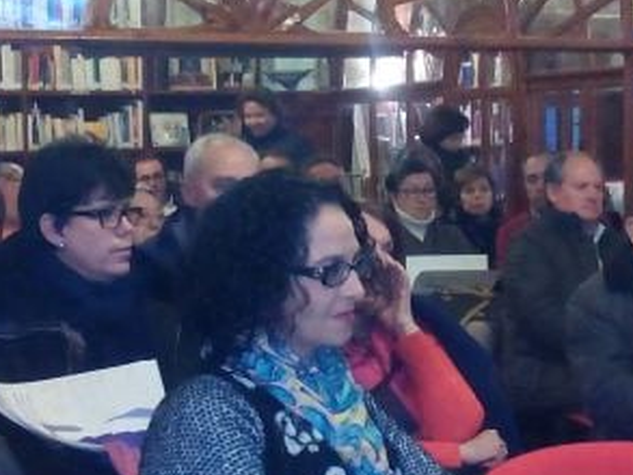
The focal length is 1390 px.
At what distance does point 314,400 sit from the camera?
77.8 inches

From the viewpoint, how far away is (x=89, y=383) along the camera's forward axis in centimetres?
249

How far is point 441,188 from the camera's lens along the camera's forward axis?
6008mm

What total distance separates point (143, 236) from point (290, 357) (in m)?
2.57

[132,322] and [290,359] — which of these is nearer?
[290,359]

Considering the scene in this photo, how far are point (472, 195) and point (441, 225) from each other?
0.55m

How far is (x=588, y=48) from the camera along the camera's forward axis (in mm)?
5886

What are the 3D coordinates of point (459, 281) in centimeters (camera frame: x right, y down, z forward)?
(47, 15, 460)

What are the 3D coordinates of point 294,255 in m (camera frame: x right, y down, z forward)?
(-0.03, 0.03, 2.00)

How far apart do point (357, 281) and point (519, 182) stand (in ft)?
18.1

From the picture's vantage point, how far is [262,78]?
9.52 meters

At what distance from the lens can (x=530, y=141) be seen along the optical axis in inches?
291

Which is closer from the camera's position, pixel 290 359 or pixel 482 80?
pixel 290 359

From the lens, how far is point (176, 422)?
6.19 ft

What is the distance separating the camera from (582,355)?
359cm

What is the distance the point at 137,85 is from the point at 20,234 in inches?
256

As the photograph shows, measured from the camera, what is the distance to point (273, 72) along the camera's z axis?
9534 mm

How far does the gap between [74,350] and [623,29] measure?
13.3ft

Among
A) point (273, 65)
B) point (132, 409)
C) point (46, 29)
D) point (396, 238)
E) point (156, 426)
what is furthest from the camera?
point (273, 65)

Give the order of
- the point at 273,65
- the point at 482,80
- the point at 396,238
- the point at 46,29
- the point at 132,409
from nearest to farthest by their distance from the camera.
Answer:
1. the point at 132,409
2. the point at 396,238
3. the point at 46,29
4. the point at 482,80
5. the point at 273,65

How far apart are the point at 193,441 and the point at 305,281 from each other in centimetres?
29

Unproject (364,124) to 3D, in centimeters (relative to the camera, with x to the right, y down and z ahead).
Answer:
(30, -71, 870)
